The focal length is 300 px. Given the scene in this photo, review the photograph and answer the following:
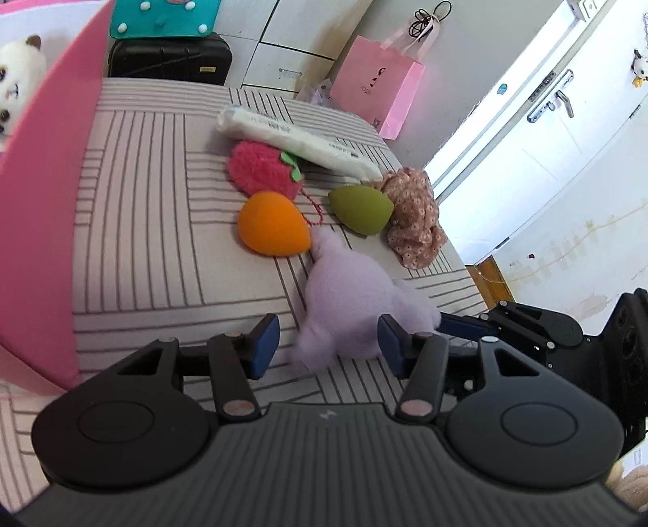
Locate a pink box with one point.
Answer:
(44,195)

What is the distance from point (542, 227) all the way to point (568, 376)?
1.46 meters

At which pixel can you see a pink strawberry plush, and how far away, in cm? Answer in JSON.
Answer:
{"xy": [261, 168], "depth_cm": 19.9}

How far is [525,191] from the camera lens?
39.27 inches

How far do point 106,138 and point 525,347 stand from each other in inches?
14.44

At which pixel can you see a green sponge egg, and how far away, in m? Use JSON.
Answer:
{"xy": [360, 209], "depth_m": 0.234}

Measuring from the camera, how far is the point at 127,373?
0.219 ft

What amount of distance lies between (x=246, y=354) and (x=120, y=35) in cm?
82.8

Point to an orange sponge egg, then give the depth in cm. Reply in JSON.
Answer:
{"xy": [272, 224], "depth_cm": 17.5}

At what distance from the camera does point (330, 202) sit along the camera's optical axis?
24.6 cm

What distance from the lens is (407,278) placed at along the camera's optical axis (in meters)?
0.26

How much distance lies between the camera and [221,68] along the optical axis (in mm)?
676

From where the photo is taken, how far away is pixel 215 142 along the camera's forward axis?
237mm

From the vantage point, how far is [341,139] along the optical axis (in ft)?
1.13

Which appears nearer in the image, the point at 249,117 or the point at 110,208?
the point at 110,208

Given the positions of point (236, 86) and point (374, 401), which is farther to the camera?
point (236, 86)

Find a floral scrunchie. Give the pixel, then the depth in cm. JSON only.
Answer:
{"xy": [413, 219], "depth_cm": 23.9}

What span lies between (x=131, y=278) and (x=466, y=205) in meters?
1.02

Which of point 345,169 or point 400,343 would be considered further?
point 345,169

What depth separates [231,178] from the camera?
22.1 centimetres

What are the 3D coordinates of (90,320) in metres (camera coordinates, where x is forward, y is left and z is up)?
(0.118, 0.122, -0.036)

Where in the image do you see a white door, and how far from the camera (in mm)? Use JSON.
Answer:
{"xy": [538, 134], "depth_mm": 710}

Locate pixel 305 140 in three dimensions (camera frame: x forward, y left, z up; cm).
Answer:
(20.9, 1.5, 8.1)
